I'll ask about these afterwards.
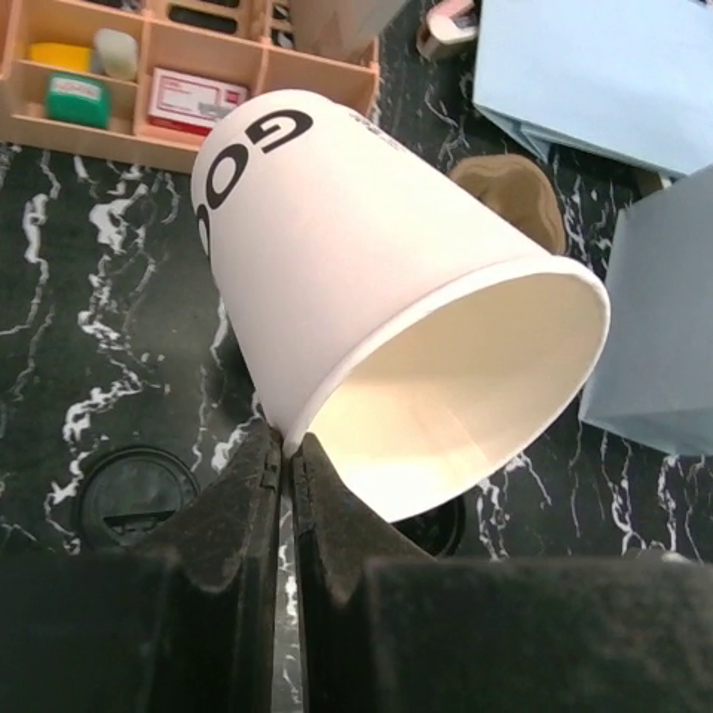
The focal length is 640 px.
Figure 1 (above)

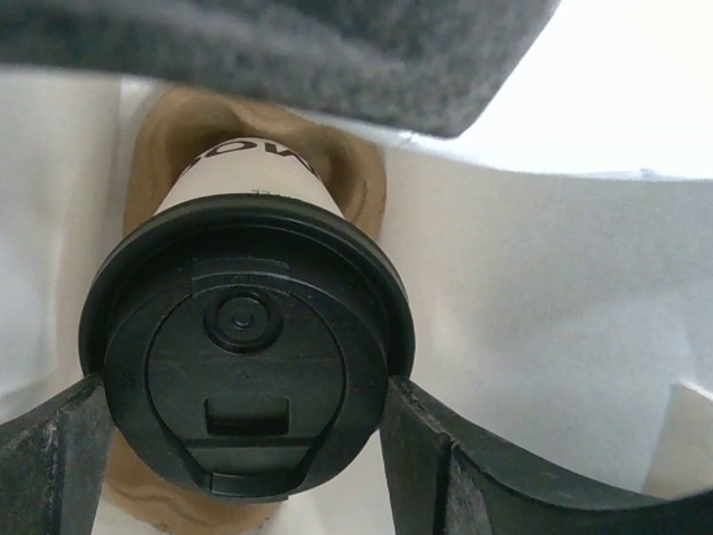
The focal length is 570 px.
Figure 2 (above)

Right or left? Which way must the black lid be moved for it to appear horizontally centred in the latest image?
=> right
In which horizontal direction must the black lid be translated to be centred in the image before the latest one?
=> right
